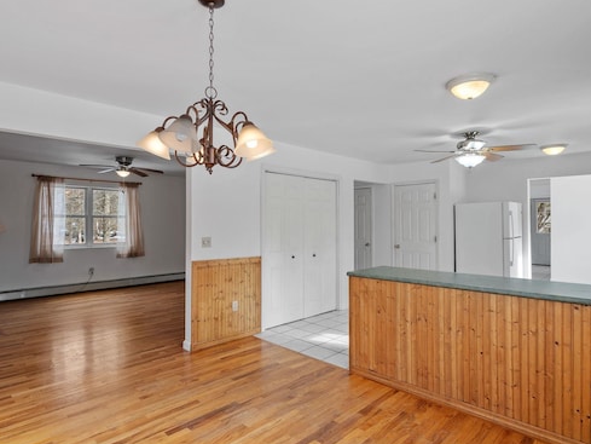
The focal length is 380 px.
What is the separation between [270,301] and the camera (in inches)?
186

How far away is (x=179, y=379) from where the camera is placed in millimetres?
3164

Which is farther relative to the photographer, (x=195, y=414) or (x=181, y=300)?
(x=181, y=300)

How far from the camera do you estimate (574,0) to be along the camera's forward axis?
1809 millimetres

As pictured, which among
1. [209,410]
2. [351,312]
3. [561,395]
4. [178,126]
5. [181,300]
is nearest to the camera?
[178,126]

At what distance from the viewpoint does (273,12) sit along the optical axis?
189 centimetres

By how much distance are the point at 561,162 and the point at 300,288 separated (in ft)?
13.7

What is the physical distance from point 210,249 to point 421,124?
255 centimetres

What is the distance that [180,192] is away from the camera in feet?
28.0

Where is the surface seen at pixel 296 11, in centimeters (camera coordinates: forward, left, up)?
(188, 0, 103)

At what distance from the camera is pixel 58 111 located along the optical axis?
3043mm

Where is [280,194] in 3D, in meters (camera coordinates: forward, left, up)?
(4.80, 0.19, 0.35)

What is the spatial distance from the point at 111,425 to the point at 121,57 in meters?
2.36

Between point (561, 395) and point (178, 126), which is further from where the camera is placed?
point (561, 395)

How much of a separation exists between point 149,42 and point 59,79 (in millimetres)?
1012

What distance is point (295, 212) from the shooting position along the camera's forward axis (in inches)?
197

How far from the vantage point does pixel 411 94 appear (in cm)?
309

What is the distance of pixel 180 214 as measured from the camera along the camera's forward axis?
851 centimetres

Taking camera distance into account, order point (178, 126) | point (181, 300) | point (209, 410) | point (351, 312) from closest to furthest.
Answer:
1. point (178, 126)
2. point (209, 410)
3. point (351, 312)
4. point (181, 300)

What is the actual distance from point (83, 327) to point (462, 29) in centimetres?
506

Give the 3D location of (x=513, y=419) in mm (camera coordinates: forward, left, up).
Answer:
(2408, -1388, -1260)

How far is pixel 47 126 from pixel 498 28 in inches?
126

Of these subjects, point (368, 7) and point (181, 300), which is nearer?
point (368, 7)
